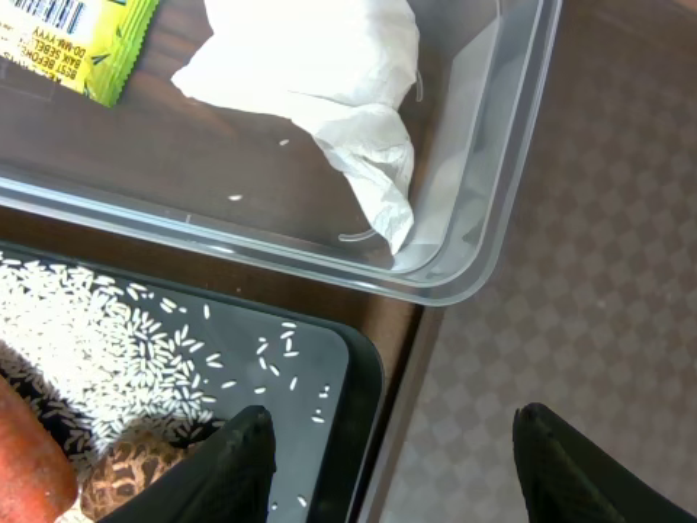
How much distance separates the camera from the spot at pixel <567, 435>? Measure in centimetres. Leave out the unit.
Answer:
7.3
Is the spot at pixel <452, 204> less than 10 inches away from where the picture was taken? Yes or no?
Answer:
yes
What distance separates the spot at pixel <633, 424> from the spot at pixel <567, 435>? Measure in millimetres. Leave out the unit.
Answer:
224
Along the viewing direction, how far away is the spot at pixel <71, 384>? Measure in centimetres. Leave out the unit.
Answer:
21.8
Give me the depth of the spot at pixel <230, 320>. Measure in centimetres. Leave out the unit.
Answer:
22.5
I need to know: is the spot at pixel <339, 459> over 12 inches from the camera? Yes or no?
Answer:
no
